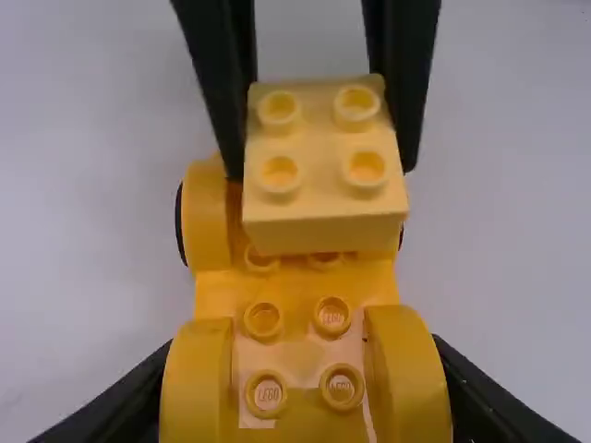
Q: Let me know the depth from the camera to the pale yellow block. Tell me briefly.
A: Looks like 7.1 centimetres.
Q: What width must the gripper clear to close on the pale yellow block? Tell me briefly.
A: Roughly 3.2 centimetres.
